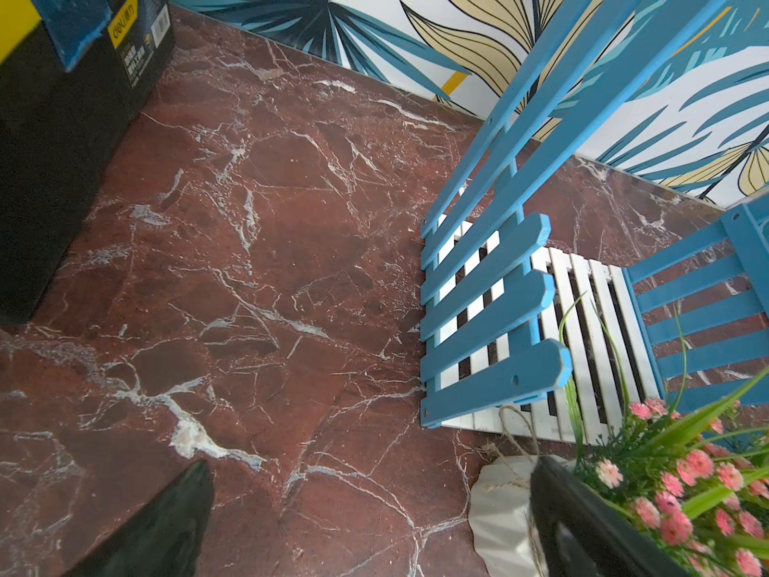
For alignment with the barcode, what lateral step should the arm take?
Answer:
212 mm left to line up with the barcode.
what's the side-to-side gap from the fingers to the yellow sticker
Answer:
Roughly 207 mm left for the yellow sticker.
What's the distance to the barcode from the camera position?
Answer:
Maybe 328 mm.
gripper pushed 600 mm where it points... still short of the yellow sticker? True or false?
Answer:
false
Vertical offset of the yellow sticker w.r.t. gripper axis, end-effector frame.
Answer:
Moving 145 mm up aligns it.
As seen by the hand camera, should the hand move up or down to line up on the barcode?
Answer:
Up, in its own frame.
